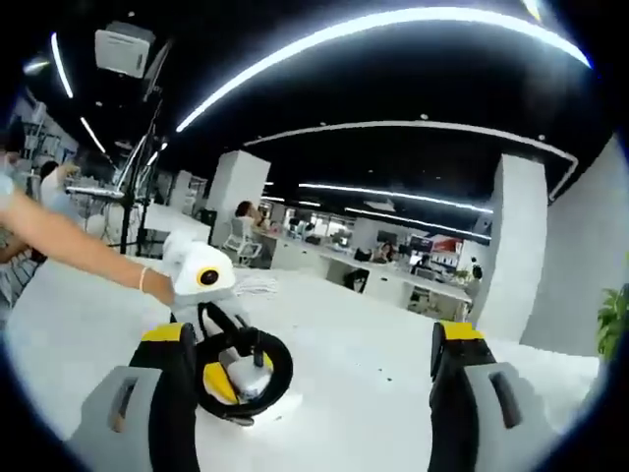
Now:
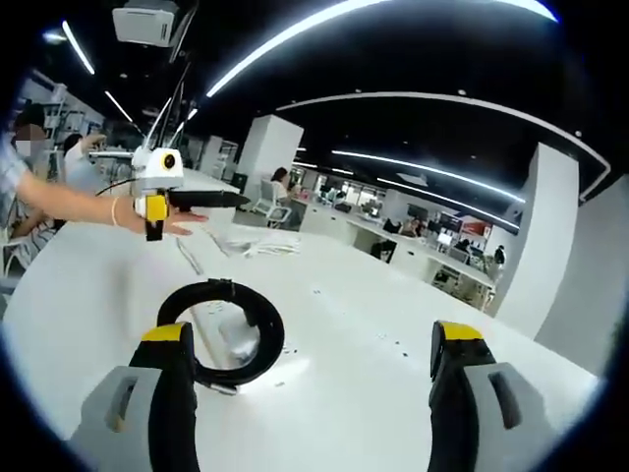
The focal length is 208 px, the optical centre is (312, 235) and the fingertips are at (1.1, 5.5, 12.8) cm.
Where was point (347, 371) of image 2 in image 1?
[339, 400]
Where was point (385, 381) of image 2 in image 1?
[376, 404]
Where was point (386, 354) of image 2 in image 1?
[374, 381]
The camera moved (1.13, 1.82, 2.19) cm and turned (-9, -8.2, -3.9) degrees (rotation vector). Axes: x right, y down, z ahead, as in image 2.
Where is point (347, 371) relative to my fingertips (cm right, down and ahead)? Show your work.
Match in image 1: (339, 400)
Lens distortion: too large to triangulate
Estimated depth ≈ 22.9 cm
Right of the camera ≈ 4.6 cm
Down from the camera ≈ 17.8 cm
From the fingertips = (right, down, depth) - fingertips = (4.6, 17.8, 22.9) - (1.1, 5.5, 12.8) = (3.5, 12.3, 10.1) cm
Between the fingers? no
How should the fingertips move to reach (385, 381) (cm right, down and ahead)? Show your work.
Match in image 1: (376, 404)
Lens distortion: too large to triangulate
Estimated depth ≈ 21.9 cm
Right of the camera ≈ 10.0 cm
Down from the camera ≈ 19.8 cm
From the fingertips = (right, down, depth) - fingertips = (10.0, 19.8, 21.9) - (1.1, 5.5, 12.8) = (8.9, 14.3, 9.1) cm
Between the fingers? no
